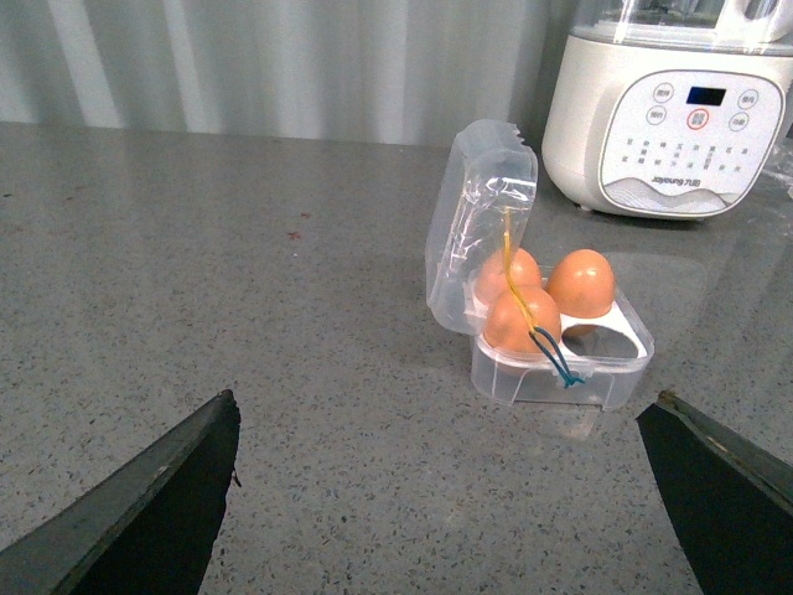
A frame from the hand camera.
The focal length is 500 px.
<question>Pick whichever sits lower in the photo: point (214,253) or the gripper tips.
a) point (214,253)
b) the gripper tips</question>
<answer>b</answer>
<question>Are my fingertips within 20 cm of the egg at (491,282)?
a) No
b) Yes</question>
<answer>b</answer>
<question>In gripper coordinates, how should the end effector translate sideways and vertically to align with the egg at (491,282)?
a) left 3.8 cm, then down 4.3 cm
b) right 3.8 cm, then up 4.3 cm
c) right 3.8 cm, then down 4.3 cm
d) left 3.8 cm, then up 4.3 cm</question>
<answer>c</answer>
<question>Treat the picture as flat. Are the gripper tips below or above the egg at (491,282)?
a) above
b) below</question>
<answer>b</answer>
